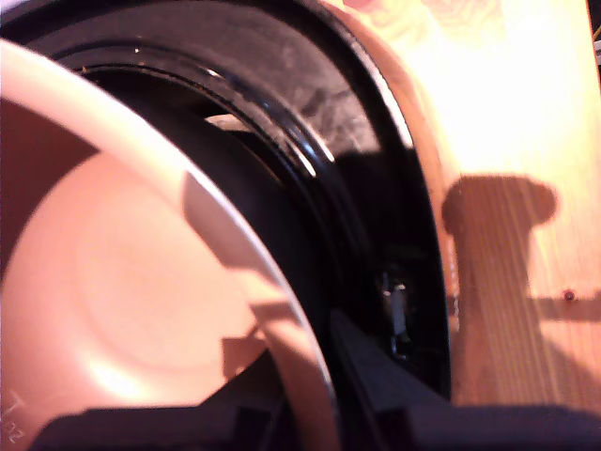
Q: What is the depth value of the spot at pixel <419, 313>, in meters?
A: 0.112 meters
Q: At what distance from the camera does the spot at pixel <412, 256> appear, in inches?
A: 4.4 inches
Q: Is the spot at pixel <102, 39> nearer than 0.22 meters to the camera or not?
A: yes
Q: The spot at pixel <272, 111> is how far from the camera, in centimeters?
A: 11.6 centimeters
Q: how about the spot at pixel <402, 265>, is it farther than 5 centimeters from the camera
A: yes
